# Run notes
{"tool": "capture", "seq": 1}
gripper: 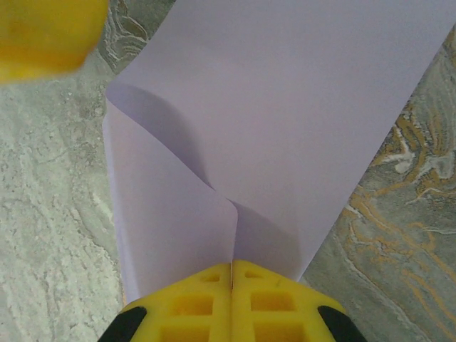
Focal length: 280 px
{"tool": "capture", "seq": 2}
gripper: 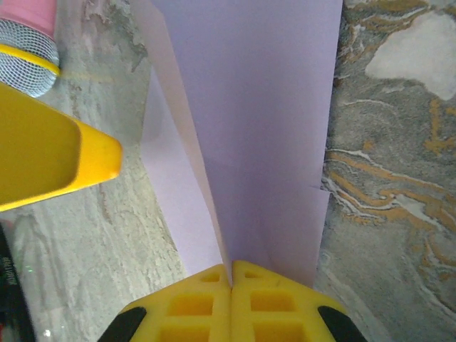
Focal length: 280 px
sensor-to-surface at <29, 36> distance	197mm
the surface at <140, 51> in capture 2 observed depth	149mm
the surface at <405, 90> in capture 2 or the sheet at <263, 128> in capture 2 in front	The surface at <405, 90> in capture 2
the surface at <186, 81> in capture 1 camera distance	109mm
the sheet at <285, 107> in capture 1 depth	99mm
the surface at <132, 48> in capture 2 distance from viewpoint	156mm
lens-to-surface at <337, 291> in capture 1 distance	90mm
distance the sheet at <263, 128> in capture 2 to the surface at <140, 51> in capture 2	95mm
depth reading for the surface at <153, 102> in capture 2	140mm
